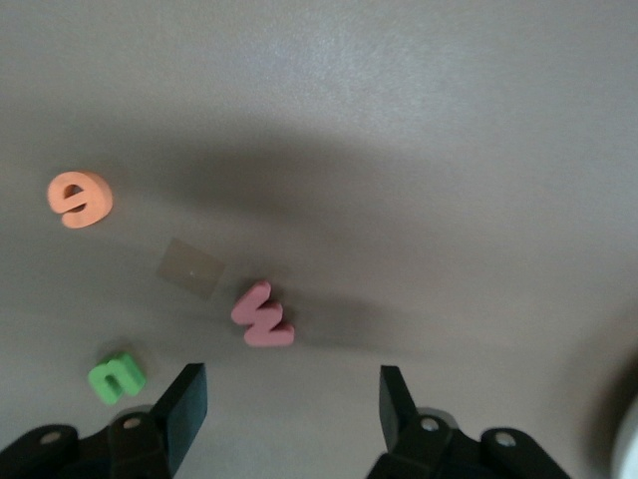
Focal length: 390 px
Can you tell if pixel (402, 287) is closer to the camera than pixel (359, 27)? (yes/no) No.
Can you tell if pixel (532, 65) is more than 400 millimetres away from the camera? (yes/no) No.
Please tell me the depth of pixel (53, 206) as seen from the camera. (Unit: mm) Reply in plain English. I'd estimate 177 millimetres.
Find the distance between pixel (186, 270) and the camera. (Unit: mm) Reply in plain English. About 196 millimetres.
Pixel (27, 176) is how far from the camera, in mm? Reply in plain English. Roughly 180 millimetres.
Pixel (402, 287) to pixel (359, 27), how far, in mm? Reply in plain English. The distance is about 124 millimetres.
What is the distance between pixel (53, 206) and pixel (532, 65), measured point to point, in mm? Reply in plain English. Estimated: 227 millimetres.
